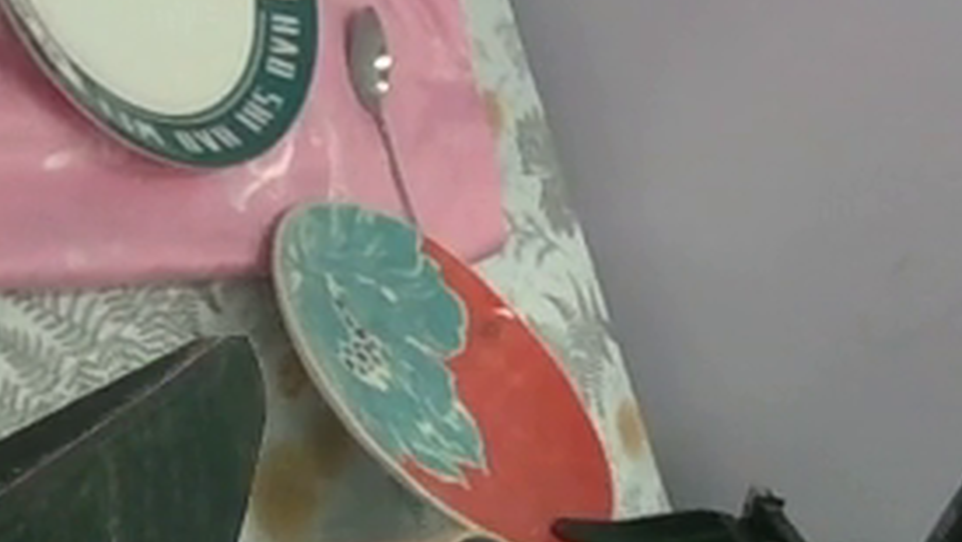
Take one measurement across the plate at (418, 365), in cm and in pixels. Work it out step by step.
Actual size ≈ 19.8 cm
Edges: (279, 220), (576, 517)
Size in the image = sqrt((576 - 279)^2 + (517 - 220)^2) = 420 px
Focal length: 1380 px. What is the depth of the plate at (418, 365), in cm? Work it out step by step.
Distance = focal length * actual size / size in the image = 1380 * 19.8 / 420 = 65.1 cm
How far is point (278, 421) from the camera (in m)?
0.61
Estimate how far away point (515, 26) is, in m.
0.95
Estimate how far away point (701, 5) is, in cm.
91.9
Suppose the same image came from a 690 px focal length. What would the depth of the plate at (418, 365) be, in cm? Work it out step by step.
Distance = focal length * actual size / size in the image = 690 * 19.8 / 420 = 32.5 cm
